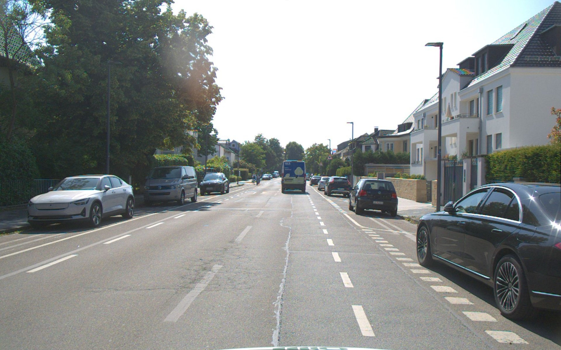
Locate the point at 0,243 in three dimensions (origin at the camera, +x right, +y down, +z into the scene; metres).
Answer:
(-6.28, 1.51, 10.42)

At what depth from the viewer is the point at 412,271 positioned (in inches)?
305

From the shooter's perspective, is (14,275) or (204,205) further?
(204,205)

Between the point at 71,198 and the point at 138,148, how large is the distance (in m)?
13.2

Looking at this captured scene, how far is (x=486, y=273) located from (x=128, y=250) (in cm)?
641

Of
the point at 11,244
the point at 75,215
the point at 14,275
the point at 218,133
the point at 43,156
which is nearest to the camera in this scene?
the point at 14,275

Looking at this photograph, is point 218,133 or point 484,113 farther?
point 218,133

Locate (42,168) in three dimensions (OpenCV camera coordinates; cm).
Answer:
(-1090, -16, 2121)

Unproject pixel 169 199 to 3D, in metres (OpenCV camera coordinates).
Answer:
(-5.64, 1.28, 22.98)

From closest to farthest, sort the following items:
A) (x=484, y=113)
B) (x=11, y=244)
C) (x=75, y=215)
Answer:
(x=11, y=244), (x=75, y=215), (x=484, y=113)

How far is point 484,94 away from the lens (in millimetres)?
33366

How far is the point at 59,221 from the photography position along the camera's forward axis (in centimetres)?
1293

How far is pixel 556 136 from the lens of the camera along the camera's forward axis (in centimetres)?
1706

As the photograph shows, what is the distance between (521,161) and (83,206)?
13.8 metres

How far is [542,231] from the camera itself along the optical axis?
497cm

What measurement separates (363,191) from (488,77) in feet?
62.5

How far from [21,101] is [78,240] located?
10.3 metres

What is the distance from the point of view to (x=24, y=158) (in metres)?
18.4

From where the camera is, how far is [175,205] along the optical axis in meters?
22.8

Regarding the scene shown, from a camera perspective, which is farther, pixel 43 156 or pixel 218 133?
pixel 218 133

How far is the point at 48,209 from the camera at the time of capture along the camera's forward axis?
42.3ft

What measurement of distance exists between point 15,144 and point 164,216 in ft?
21.6

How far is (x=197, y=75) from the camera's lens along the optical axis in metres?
27.8
